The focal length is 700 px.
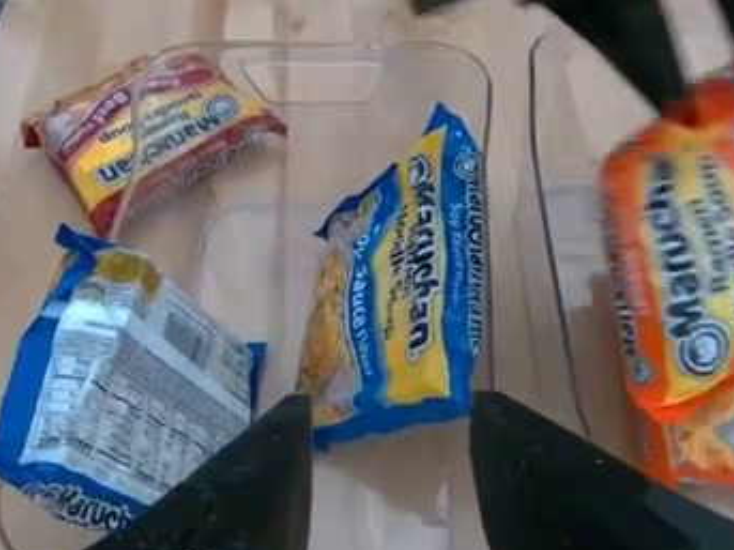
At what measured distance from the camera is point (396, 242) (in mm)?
311

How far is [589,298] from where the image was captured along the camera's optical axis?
378 millimetres

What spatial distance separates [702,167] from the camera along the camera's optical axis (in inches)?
10.93

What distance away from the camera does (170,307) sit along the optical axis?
0.282m

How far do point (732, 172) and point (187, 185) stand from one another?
0.286 metres

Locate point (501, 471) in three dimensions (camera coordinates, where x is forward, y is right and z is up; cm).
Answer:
(9.1, 1.7, -2.6)

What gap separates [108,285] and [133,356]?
28 millimetres

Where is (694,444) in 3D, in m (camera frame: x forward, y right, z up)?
(0.295, 0.136, -0.071)

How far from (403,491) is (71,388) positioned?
0.532 feet

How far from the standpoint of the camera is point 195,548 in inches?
2.30

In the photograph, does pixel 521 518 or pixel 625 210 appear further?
pixel 625 210

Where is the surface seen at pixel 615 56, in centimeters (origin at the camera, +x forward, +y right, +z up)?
(26.4, 9.1, 8.0)

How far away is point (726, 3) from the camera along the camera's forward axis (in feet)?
0.887

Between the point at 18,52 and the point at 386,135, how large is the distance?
288 mm

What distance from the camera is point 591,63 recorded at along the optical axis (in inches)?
18.91

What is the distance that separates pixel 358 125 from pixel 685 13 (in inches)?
9.85

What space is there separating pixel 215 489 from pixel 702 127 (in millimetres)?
265

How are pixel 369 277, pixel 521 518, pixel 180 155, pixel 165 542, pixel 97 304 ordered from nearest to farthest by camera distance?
1. pixel 165 542
2. pixel 521 518
3. pixel 97 304
4. pixel 369 277
5. pixel 180 155

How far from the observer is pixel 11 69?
0.493 m

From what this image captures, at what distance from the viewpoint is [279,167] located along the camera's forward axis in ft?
1.417

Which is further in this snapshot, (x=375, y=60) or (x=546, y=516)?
(x=375, y=60)

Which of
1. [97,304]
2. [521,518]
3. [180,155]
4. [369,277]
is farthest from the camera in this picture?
[180,155]

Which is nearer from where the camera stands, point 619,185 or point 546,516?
point 546,516
